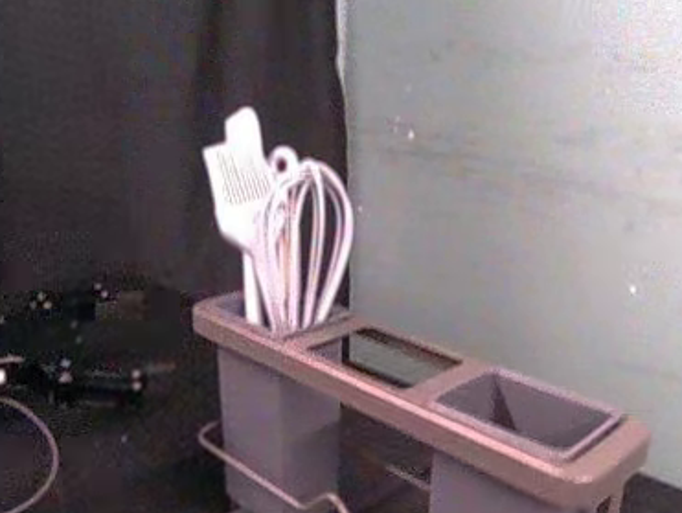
Say how far point (81, 212) is from point (462, 319). I need it in centimeters. Reply in plain English. The estimated distance from point (462, 319) to point (81, 212) is 51.0 cm.
Which of point (171, 346) or point (46, 493) is the shorter distance from the camera? Reply in plain English. Depth-wise, of point (171, 346) and point (46, 493), the nearer is point (46, 493).
Point (81, 212) is how far from the camera, in centimeters? Reply in plain English. The distance from the camera to point (81, 212) is 91.3 cm.
Tell me the distance between point (171, 346) and point (122, 15). I need it in centimeters. Reply in plain English. The distance separating point (171, 346) and point (122, 15) is roughly 40.9 cm.
Give the depth of point (122, 15) relative to the camera. I need it in centimeters. Reply in plain English. From the viewpoint of this photo, point (122, 15) is 87.6 cm away.
Which is further into the scene, point (517, 381) or point (462, 319)? Reply in plain English. Of the pair point (517, 381) and point (462, 319), the one farther out is point (462, 319).
How far is point (317, 41) to point (517, 381), in centimeters? Reply in plain English. In the real scene, point (317, 41) and point (517, 381) are separated by 75.7 cm, point to point.
